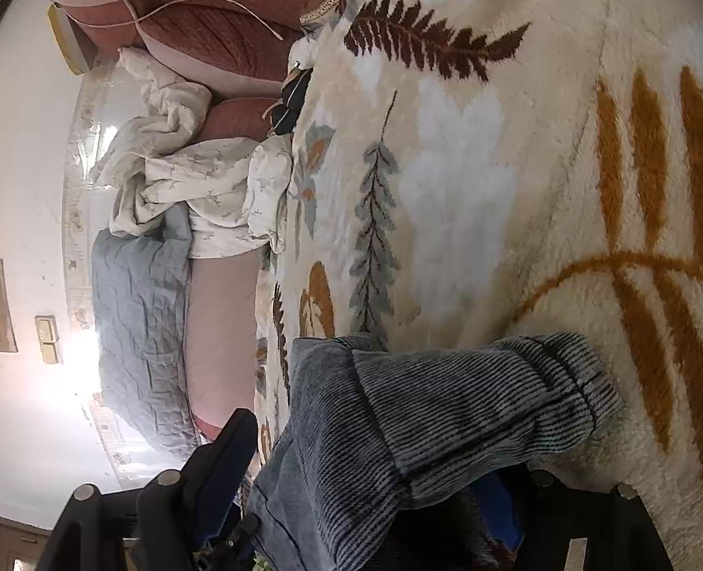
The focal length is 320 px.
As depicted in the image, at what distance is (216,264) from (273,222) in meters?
0.19

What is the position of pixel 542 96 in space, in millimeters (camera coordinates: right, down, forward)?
(66, -69, 84)

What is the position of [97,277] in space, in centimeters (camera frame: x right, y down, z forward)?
(-62.3, -4.4, 61.1)

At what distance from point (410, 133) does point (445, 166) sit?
0.142ft

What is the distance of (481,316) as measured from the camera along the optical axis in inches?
4.54

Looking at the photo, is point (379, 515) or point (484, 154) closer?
point (379, 515)

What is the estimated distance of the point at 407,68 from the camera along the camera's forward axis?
0.555 ft

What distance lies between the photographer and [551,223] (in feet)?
0.28

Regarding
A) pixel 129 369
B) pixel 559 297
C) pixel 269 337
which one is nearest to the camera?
pixel 559 297

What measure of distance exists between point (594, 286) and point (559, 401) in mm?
34

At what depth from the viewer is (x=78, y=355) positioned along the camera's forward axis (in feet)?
2.42

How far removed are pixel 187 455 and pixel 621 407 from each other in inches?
36.16

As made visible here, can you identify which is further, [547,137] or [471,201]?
[471,201]

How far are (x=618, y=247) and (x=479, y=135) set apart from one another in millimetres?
78

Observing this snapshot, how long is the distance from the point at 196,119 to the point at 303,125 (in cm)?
31.4

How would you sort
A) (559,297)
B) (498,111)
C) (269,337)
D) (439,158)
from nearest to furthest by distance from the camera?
(559,297), (498,111), (439,158), (269,337)

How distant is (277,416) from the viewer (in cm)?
46.0

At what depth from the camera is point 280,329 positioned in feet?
1.50

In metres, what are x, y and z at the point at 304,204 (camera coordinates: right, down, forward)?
(-0.053, -0.094, 0.359)

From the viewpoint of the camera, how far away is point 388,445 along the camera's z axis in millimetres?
70

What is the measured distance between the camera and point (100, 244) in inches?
23.50

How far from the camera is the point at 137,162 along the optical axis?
0.49 metres
